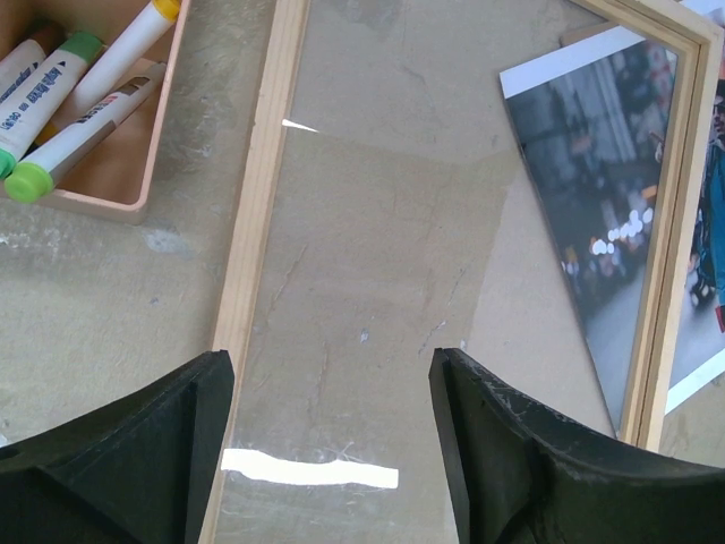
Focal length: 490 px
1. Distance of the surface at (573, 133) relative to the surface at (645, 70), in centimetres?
8.8 centimetres
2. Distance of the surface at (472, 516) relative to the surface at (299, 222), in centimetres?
19.3 centimetres
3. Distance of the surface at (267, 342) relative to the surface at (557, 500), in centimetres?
21.9 centimetres
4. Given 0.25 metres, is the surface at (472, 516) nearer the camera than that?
Yes
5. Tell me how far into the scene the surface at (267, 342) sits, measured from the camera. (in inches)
10.6 inches
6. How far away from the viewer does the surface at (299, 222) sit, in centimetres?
27.4 centimetres
